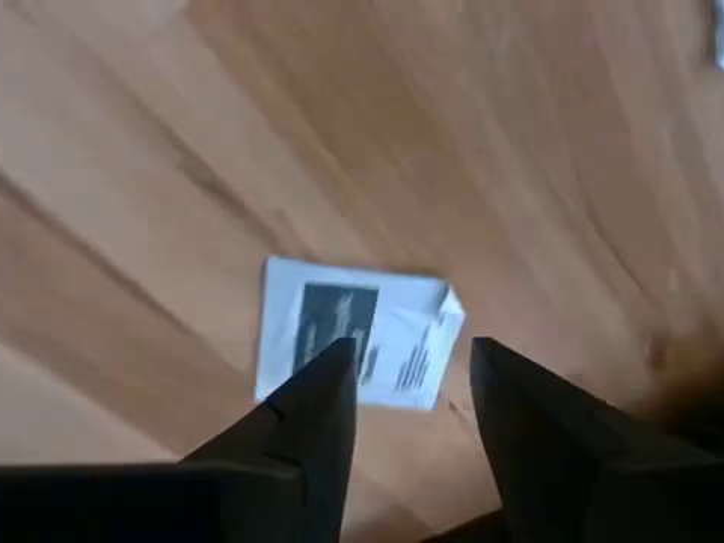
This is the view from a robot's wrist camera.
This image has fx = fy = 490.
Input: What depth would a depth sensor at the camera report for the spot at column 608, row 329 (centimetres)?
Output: Estimated at 15.0 cm.
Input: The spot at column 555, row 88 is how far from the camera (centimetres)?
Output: Looks like 10.8 cm.
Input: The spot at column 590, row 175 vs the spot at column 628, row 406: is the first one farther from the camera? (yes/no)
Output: No
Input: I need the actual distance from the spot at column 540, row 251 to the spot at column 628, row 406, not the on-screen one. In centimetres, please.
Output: Looks like 8.1 cm.
